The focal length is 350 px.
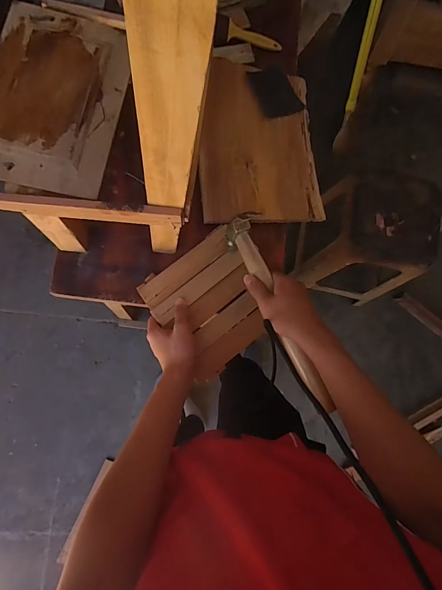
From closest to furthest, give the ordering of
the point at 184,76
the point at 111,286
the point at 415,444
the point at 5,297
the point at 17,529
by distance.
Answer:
the point at 184,76, the point at 415,444, the point at 111,286, the point at 17,529, the point at 5,297

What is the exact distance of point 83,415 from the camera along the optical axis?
1309 millimetres

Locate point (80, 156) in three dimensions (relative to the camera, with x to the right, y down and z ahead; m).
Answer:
(-0.157, -0.155, 0.387)

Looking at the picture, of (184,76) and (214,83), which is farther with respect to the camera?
(214,83)

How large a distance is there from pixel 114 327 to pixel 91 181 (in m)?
1.036

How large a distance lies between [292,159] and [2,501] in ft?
4.753

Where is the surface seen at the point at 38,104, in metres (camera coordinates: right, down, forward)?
(-0.204, -0.212, 0.387)

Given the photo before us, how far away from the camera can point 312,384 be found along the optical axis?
48.7 cm

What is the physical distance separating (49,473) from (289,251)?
3.858ft

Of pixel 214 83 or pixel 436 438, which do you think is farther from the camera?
pixel 436 438

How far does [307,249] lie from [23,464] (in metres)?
1.270

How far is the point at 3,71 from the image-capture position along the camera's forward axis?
0.393m

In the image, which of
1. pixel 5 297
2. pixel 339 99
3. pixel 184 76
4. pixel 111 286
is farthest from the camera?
pixel 339 99

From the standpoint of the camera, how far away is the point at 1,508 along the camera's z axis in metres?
1.213

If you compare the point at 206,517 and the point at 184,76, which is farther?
the point at 206,517

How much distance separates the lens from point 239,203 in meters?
0.614

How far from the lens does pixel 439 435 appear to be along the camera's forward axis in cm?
124.1

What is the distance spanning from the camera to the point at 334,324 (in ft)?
4.184

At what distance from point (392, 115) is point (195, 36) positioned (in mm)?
1681

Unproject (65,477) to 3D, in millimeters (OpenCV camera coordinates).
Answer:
(-559, 657, 1247)

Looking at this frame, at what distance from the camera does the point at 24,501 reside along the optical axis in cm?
122.5

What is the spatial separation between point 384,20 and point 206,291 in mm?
1335

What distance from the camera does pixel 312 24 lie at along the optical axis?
0.944 meters
